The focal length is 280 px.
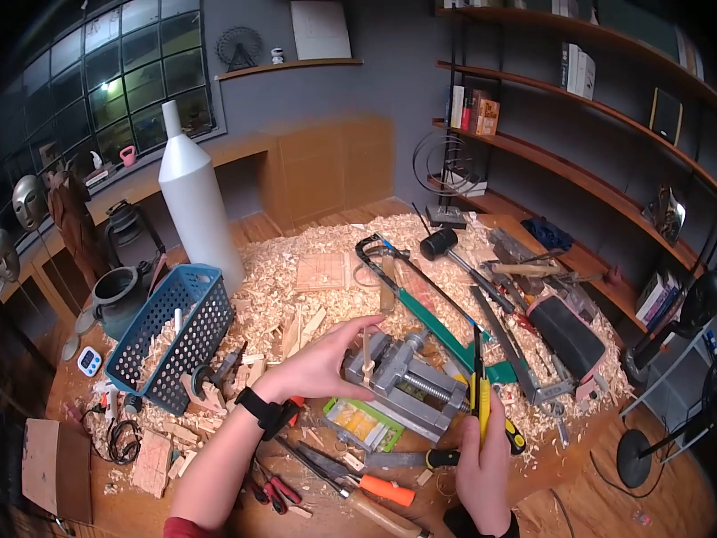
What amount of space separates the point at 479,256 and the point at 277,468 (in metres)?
0.65

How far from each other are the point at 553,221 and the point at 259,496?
6.023ft

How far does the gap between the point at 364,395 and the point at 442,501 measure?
0.21 meters

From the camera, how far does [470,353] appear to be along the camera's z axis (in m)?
0.44

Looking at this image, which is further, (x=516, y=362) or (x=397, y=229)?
(x=397, y=229)

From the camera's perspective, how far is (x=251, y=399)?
0.27 meters

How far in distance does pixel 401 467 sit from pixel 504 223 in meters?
0.83

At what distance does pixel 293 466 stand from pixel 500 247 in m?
0.67

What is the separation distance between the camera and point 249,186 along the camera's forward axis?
2.16 metres

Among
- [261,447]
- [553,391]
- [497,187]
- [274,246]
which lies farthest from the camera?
[497,187]

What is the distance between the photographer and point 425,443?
0.36 meters

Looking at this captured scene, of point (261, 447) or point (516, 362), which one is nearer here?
point (261, 447)

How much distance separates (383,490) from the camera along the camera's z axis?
0.28 metres

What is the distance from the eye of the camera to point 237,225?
220.8 cm

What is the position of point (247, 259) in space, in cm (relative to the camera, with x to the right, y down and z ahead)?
(-29.5, -2.9, 69.8)

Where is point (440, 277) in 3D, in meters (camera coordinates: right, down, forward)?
(0.184, 0.017, 0.605)

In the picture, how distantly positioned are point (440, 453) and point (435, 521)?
0.11 m

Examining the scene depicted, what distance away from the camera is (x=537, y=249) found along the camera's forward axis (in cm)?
74.8

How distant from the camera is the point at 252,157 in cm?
195.7

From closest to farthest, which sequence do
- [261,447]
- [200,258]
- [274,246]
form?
1. [261,447]
2. [200,258]
3. [274,246]

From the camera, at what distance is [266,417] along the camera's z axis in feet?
0.89

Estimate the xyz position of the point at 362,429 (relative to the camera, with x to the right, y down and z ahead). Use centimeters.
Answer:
(0.5, 22.0, 33.4)

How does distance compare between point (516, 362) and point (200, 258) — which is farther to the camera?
point (200, 258)
